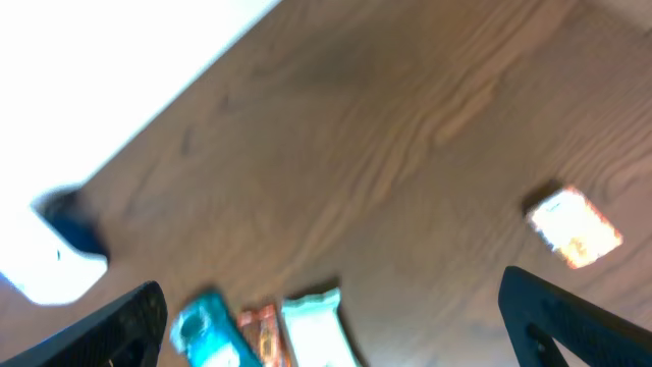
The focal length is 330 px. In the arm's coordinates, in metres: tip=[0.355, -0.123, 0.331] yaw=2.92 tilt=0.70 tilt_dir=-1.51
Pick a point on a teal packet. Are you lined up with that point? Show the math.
Teal packet: pixel (313, 325)
Going straight down, the gripper lands at: (386, 272)
Gap right in the picture ~ -0.086 m
Gap up in the picture ~ -0.061 m
Picture right, in the arm's axes = (cos(yaw), sin(yaw)) = (cos(2.92), sin(2.92)) = (-0.976, 0.220)
Picture up, in the arm's axes = (-sin(yaw), cos(yaw)) = (-0.220, -0.976)
Move = gap right * picture right + gap up * picture up = -0.086 * (-0.976, 0.220) + (-0.061) * (-0.220, -0.976) = (0.097, 0.041) m
New position = tip + move = (0.355, -0.123) + (0.097, 0.041) = (0.452, -0.082) m
Length of the move = sqrt(0.097**2 + 0.041**2) = 0.105 m
Lined up (within 0.02 m)? 0.105 >= 0.02, so no
